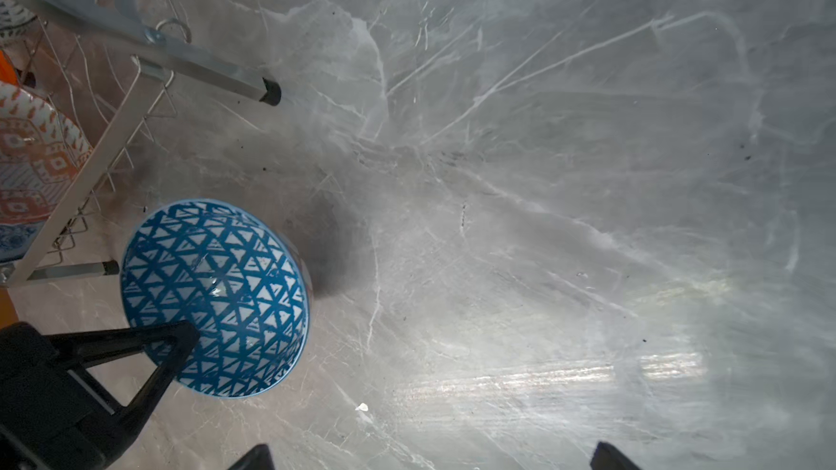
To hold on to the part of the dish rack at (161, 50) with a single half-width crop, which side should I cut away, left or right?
right
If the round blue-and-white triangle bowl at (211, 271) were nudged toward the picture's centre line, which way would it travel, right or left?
right
